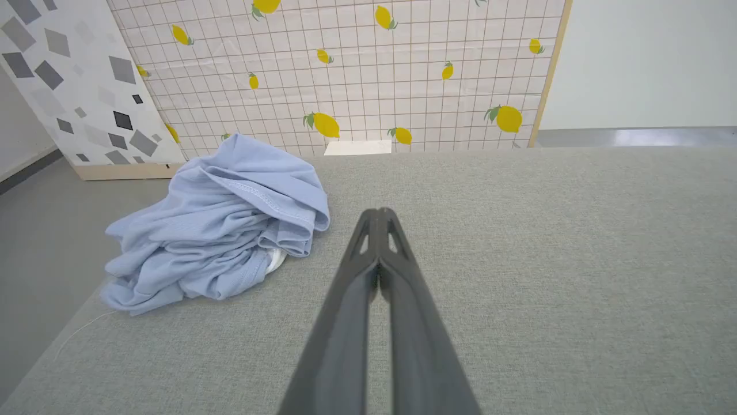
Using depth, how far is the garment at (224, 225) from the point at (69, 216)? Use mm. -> 1318 mm
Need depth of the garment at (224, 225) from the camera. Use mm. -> 231 mm
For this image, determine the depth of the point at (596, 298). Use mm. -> 216 mm
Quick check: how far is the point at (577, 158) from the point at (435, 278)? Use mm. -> 312 mm
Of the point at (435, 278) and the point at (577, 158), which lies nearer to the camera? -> The point at (435, 278)
